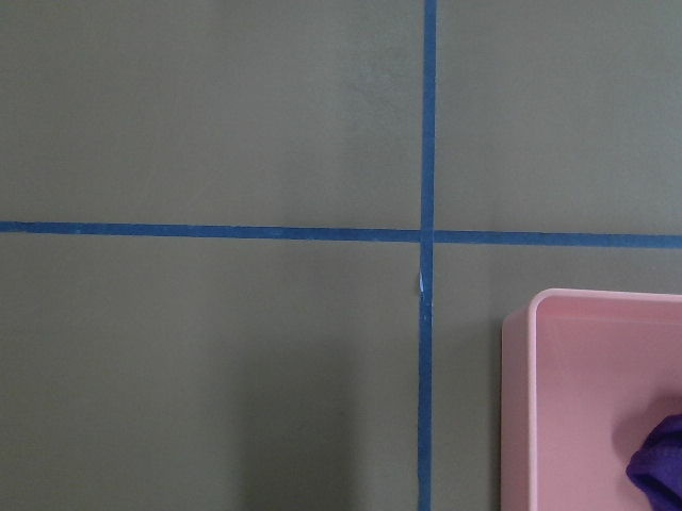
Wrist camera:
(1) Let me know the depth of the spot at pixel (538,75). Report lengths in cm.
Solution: about 40.7 centimeters
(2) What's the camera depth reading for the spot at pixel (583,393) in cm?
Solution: about 36.5 centimeters
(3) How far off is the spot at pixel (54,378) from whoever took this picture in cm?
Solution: about 40.0 centimeters
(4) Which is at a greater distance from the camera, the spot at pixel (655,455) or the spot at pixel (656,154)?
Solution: the spot at pixel (656,154)
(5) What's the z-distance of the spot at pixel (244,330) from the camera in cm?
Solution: about 39.4 centimeters
